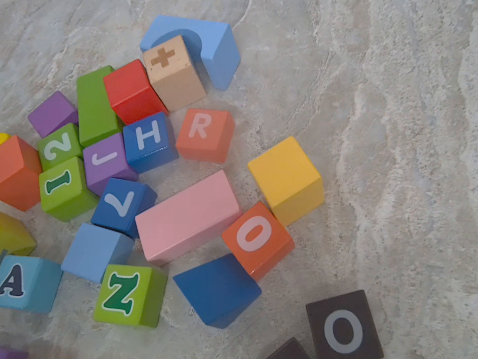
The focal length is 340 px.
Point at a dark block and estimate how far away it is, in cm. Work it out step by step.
Position in the image: (341, 318)
Edges: (313, 338), (373, 323)
Size in pixels = √((373 - 313)² + (338 - 323)²) = 62 px
Physical size ≈ 2.9 cm
Distance from the camera = focal length × physical size / size in pixels = 340 × 2.9 / 62 = 15.9 cm
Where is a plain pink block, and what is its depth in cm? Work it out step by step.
Position in the image: (191, 218)
Edges: (141, 244), (234, 195)
Size in pixels = √((234 - 141)² + (244 - 195)²) = 105 px
Physical size ≈ 6.0 cm
Distance from the camera = focal length × physical size / size in pixels = 340 × 6.0 / 105 = 19.4 cm
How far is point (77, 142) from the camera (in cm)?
24.4
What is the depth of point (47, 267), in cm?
21.1
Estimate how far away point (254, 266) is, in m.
0.184
